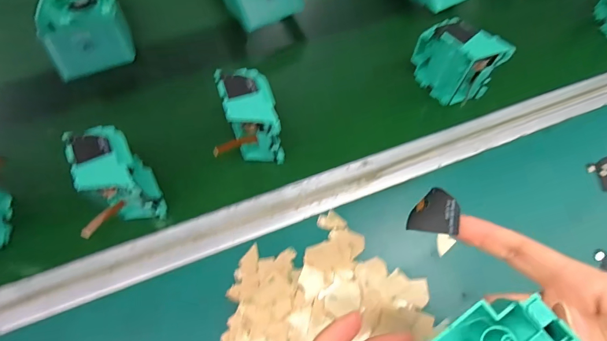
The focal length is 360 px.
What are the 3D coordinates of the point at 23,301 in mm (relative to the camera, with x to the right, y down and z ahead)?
(-240, 113, 313)

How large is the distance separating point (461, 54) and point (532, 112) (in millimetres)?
117

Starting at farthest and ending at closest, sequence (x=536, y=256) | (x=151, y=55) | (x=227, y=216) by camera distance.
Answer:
(x=151, y=55), (x=227, y=216), (x=536, y=256)

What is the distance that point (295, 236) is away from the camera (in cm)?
33.3

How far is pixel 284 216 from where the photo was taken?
34.1cm

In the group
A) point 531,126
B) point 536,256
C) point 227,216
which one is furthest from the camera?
point 531,126

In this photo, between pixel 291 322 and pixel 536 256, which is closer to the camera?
pixel 536 256

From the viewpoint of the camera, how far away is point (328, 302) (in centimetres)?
29.3

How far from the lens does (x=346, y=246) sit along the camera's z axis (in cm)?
32.5

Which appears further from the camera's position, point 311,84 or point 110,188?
point 311,84

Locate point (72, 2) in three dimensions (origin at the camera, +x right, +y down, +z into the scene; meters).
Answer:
(-0.275, -0.200, 0.446)

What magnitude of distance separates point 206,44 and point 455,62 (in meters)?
0.286

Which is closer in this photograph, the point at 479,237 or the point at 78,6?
the point at 479,237

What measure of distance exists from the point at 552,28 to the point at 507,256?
42.5cm

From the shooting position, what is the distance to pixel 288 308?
292mm

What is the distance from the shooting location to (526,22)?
1.583 ft

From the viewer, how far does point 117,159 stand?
0.293 metres

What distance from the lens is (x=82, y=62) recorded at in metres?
0.394

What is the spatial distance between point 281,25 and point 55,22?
259 mm

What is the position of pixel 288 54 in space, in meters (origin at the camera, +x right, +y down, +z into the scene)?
(-0.018, -0.144, 0.454)

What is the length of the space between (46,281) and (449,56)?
0.427 metres

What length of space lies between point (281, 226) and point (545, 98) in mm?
326

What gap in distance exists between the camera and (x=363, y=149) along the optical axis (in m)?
0.471
